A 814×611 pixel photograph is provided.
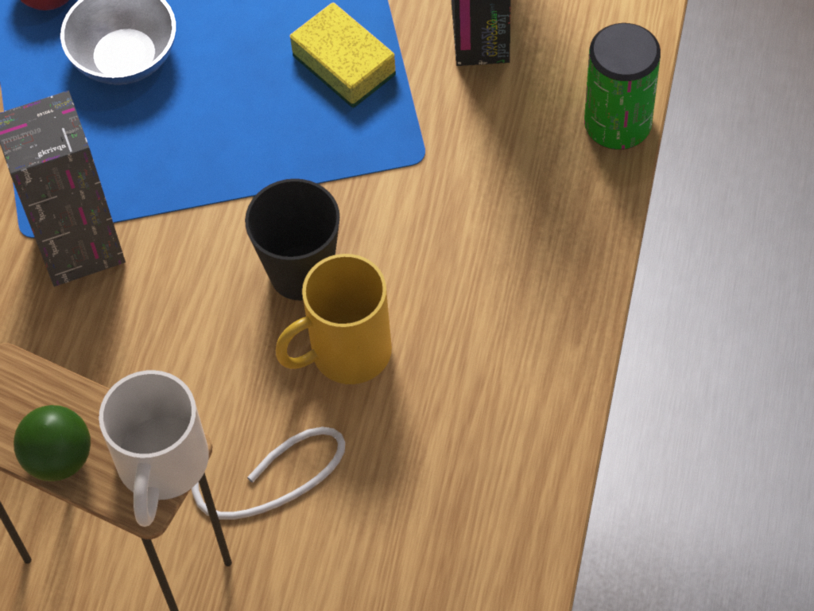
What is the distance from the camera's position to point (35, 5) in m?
2.003

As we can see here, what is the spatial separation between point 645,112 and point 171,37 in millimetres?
471

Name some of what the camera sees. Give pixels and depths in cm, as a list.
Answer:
- sponge [343, 55]: 194.8 cm
- ball [52, 443]: 145.3 cm

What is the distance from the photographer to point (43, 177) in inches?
67.80

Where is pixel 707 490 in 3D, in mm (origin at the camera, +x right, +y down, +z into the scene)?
(399, 246, 2641)

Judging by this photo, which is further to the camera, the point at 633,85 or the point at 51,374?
the point at 633,85

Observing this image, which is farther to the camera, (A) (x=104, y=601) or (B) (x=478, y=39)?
(B) (x=478, y=39)

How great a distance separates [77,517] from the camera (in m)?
1.759

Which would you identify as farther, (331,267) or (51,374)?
(331,267)

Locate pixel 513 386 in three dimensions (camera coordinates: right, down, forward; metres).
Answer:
(0.096, 0.073, 1.806)

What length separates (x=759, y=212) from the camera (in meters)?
2.849

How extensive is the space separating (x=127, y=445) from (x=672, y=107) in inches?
63.38

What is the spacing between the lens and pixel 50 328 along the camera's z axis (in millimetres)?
1853

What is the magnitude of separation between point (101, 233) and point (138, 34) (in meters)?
0.276

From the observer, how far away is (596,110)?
1.883 metres

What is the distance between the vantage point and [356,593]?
1715mm

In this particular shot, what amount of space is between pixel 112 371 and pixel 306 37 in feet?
1.278

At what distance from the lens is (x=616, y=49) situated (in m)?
1.835
